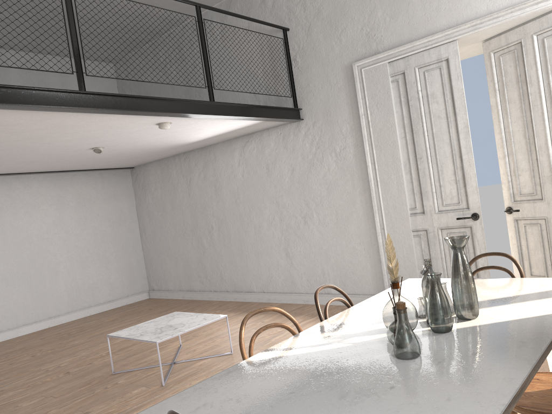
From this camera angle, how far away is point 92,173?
8.41 m

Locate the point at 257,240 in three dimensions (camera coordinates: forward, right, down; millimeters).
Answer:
(7037, -274, 427)

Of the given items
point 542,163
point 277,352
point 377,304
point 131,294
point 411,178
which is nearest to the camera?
point 277,352

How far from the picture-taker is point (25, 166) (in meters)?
6.75

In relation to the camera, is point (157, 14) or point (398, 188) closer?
point (398, 188)

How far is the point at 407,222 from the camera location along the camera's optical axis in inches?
215

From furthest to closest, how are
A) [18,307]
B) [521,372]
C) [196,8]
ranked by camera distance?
[18,307]
[196,8]
[521,372]

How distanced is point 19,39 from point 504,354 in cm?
786

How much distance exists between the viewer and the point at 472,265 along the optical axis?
5080 millimetres

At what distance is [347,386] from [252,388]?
0.36 metres

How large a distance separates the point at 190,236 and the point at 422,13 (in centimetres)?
491

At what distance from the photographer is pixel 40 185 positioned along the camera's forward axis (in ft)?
25.3

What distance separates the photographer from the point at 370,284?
19.3ft

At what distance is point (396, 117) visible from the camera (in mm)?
5448

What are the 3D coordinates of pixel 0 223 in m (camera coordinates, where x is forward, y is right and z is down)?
(7.22, -4.16, 0.19)

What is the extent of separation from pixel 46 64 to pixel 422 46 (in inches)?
242

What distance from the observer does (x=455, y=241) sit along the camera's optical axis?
2.19 metres

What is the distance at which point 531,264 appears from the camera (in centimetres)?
500

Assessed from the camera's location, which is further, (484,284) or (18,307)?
(18,307)

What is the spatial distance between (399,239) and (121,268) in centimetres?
529

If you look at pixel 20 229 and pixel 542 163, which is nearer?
pixel 542 163

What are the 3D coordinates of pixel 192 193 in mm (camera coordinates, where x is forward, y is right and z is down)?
(7883, -1382, -286)

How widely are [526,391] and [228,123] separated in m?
4.39
